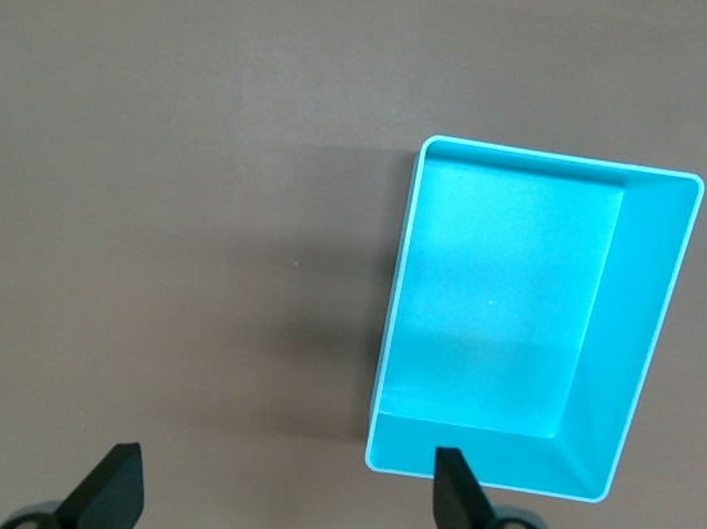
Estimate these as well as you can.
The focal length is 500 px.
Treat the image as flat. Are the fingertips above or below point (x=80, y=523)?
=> Above
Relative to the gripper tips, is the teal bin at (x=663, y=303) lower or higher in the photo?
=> Higher
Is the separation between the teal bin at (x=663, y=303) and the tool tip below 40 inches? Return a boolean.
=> True
